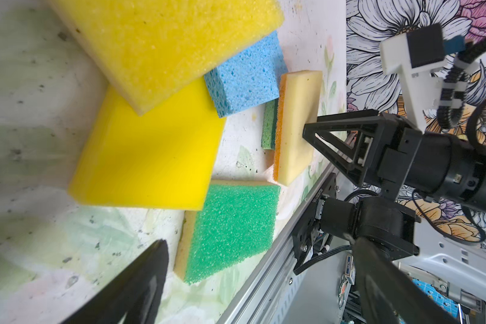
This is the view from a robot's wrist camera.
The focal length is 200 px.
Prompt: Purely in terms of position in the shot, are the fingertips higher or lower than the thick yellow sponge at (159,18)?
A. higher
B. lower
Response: B

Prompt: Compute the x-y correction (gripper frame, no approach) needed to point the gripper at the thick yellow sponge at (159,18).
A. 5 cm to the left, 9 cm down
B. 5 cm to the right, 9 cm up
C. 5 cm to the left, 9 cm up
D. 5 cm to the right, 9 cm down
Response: C

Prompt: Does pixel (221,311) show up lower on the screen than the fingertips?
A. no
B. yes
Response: B

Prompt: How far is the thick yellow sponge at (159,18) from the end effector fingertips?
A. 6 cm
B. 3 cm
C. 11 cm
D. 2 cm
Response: C

